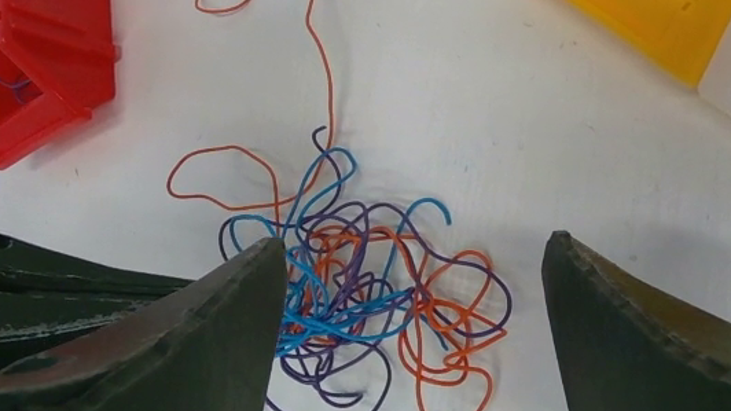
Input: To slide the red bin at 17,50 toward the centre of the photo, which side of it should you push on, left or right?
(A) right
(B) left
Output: (B)
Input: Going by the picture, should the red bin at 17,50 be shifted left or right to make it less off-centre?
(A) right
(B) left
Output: (A)
